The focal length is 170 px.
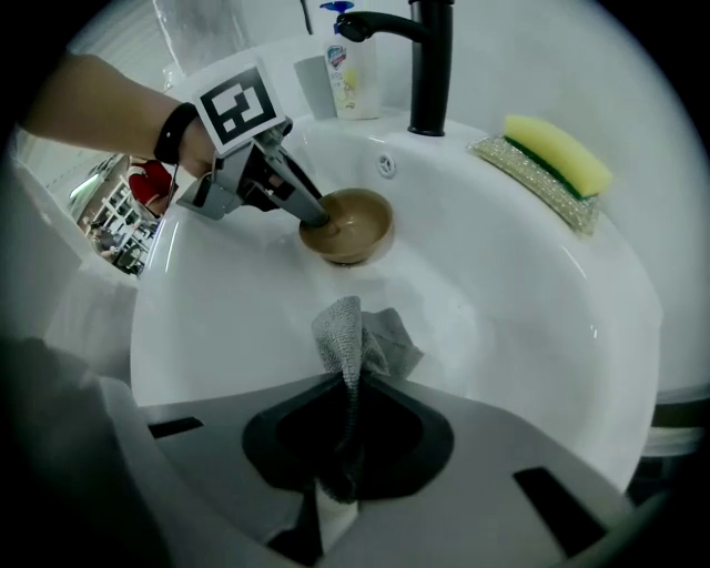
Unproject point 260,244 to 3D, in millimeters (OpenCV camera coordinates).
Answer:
(-156, -68, 248)

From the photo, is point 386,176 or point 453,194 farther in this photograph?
point 386,176

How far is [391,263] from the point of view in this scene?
0.208 metres

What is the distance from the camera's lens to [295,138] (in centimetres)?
24.5

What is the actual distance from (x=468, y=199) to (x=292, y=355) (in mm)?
239

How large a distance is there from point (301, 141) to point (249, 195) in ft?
0.567

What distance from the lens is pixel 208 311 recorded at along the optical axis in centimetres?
20.9

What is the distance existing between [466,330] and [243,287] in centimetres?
29.8

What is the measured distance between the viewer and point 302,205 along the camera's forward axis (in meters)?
0.183

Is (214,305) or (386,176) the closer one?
(386,176)

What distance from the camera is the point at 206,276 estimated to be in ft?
0.765

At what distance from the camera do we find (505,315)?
13.5cm

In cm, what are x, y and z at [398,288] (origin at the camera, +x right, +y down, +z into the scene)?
(5.2, 0.3, 19.5)

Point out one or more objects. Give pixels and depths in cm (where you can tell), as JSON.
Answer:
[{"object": "soap bottle", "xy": [348, 72]}, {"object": "grey cloth", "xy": [346, 330]}, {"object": "black tap", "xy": [432, 67]}, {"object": "yellow sponge", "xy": [555, 154]}, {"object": "brown bowl", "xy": [353, 225], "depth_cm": 22.9}]

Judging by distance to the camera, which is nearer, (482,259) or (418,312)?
(482,259)

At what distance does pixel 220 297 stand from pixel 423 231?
30.0 centimetres

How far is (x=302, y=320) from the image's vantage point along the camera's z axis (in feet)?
0.640

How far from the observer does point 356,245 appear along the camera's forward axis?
0.218 metres
